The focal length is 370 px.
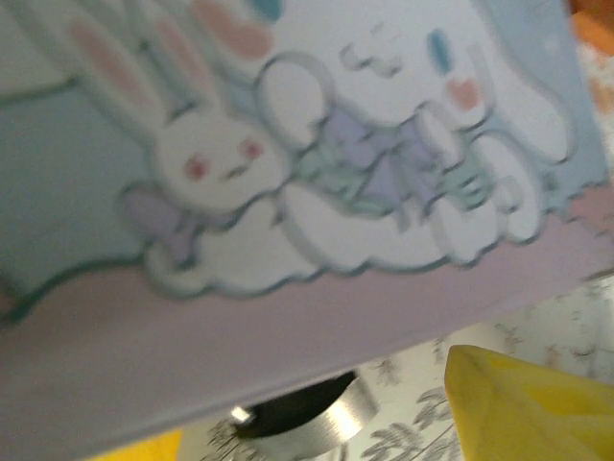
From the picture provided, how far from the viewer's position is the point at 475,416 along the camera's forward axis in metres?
0.075

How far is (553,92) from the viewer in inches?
3.31

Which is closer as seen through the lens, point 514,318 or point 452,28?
point 452,28

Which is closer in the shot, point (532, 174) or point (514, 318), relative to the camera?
point (532, 174)

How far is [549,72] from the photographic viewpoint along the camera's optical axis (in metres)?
0.085

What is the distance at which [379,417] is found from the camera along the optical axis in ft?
0.432

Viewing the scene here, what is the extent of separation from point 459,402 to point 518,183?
0.049 metres

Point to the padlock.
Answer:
(317, 415)

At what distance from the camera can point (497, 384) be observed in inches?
2.76

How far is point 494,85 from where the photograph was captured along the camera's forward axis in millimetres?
72

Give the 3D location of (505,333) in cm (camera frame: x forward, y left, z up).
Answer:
(18.4, -9.7, -5.1)

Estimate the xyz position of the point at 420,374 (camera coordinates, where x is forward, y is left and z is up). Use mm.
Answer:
(147, -44, -56)

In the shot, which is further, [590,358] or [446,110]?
[590,358]

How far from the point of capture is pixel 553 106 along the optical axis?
0.272 ft

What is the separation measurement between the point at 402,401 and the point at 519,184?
9.9 centimetres

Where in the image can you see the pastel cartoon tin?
[317, 154]

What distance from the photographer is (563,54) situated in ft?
0.298
